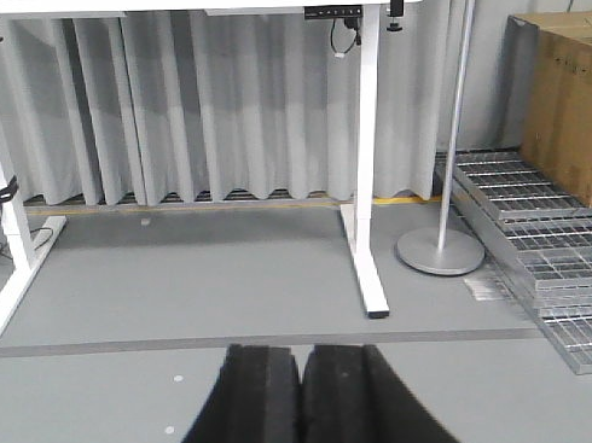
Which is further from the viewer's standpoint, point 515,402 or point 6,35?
point 6,35

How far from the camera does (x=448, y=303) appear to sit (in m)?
1.704

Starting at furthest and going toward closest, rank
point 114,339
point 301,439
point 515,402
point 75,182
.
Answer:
point 75,182, point 114,339, point 515,402, point 301,439

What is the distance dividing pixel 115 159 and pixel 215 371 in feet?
3.534

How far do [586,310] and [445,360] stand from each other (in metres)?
0.429

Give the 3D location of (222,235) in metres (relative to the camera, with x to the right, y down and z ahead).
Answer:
(-0.255, 0.052, 2.091)

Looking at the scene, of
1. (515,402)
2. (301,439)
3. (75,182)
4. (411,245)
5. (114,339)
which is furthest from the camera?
(75,182)

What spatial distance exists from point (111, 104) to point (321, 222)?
33.23 inches

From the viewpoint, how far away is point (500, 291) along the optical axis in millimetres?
1748

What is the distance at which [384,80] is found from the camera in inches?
82.35

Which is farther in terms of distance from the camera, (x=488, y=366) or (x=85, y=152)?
(x=85, y=152)

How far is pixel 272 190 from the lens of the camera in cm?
229.7

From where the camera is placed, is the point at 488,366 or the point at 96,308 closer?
the point at 488,366

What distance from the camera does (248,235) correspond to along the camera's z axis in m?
2.087

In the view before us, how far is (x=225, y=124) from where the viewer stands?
217.9 centimetres

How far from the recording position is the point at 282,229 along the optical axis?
2118mm

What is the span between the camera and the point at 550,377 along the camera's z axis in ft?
4.681

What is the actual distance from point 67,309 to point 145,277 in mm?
249

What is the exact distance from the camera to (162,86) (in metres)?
2.086

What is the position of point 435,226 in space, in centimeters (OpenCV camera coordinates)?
(49.6, 1.8, 212.3)

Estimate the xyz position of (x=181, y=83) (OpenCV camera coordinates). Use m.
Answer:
(-0.395, -0.477, 2.087)

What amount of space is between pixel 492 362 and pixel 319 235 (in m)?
0.784

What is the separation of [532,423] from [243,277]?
2.998 ft
